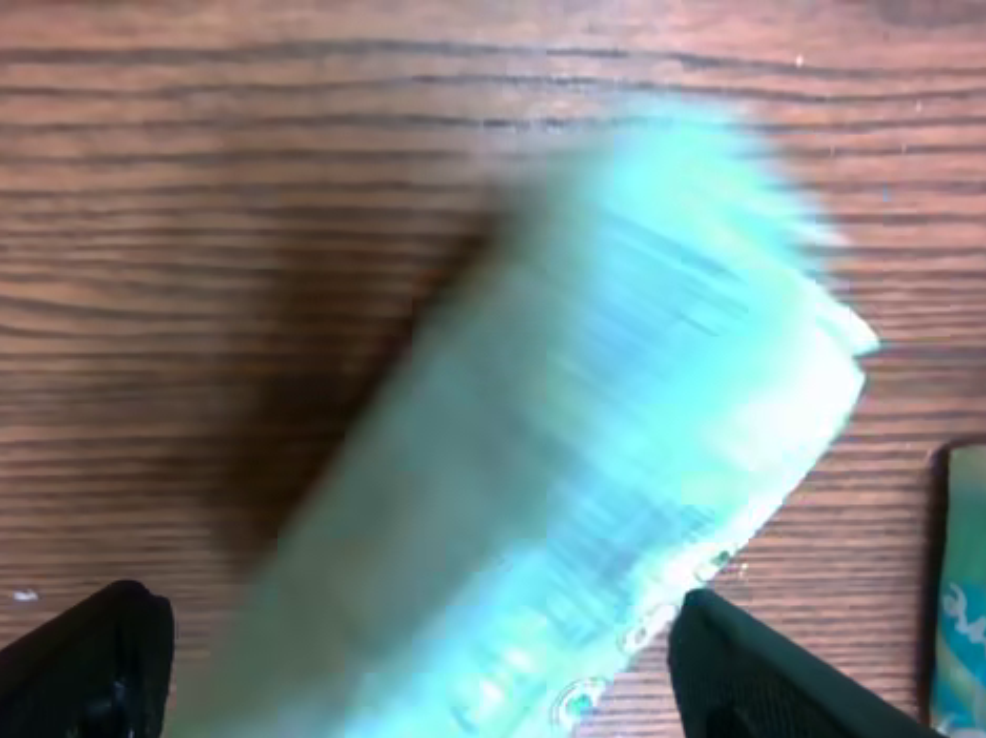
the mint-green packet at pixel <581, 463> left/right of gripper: right
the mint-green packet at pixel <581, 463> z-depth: 12cm
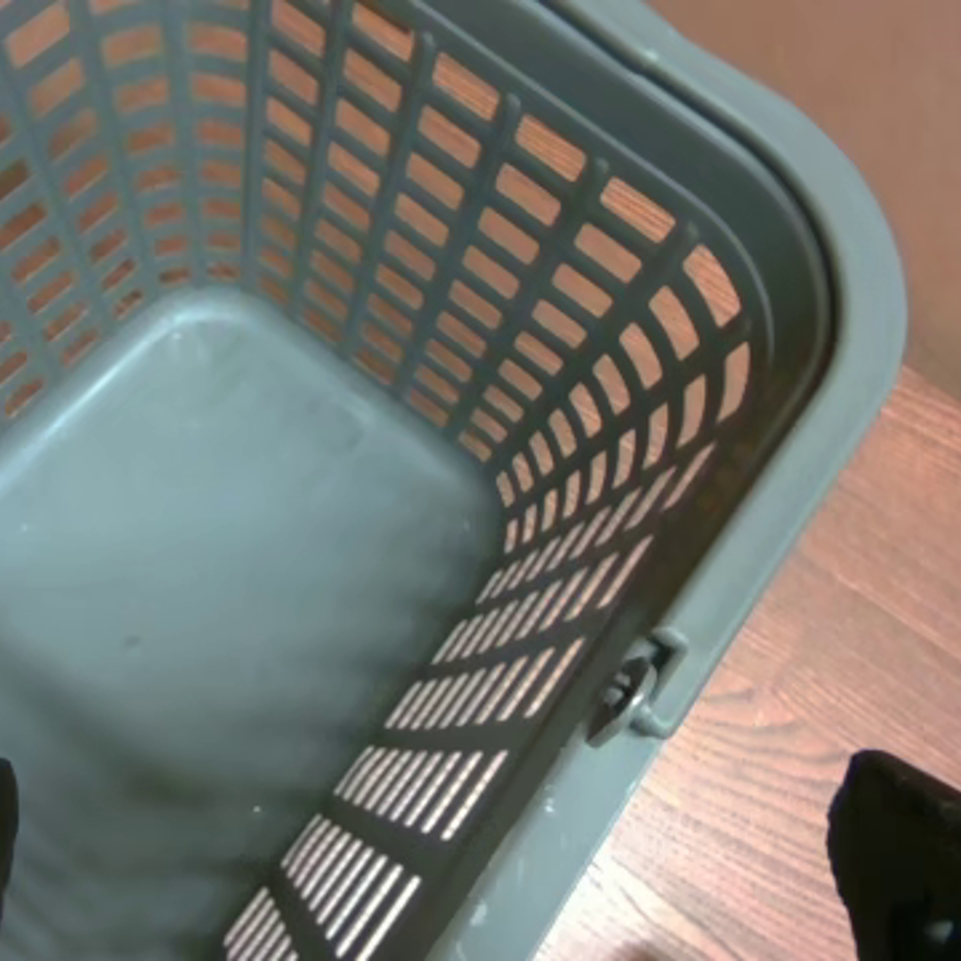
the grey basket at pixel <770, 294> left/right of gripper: right
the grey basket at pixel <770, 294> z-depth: 25cm
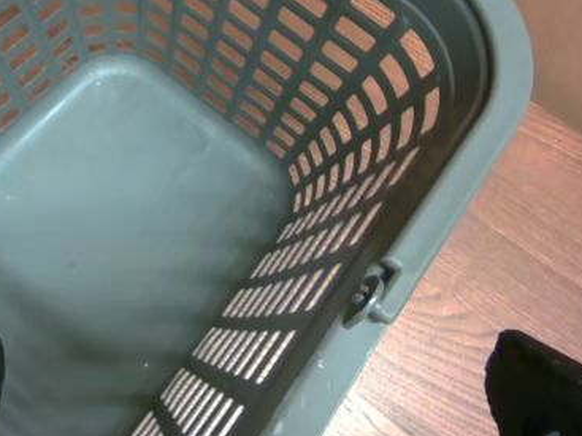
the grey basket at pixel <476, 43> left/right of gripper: right
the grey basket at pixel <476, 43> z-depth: 23cm
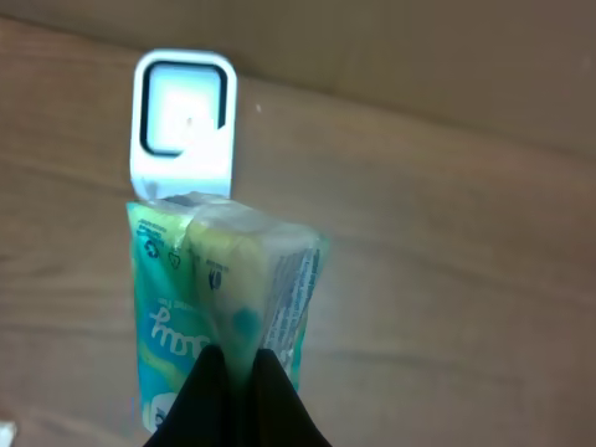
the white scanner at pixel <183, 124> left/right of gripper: left
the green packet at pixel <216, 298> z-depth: 9cm
